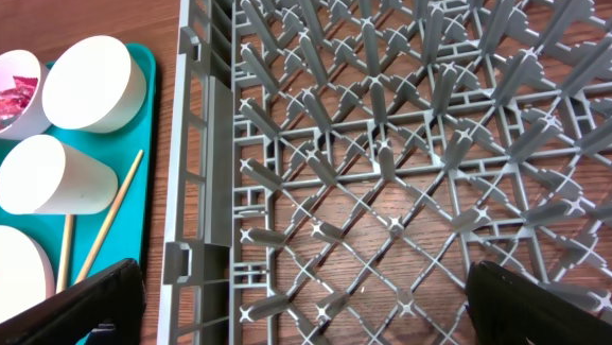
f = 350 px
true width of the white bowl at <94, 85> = 11.7cm
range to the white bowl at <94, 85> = 38.9cm
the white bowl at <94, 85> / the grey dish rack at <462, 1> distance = 40.7cm
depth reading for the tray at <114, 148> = 41.4cm
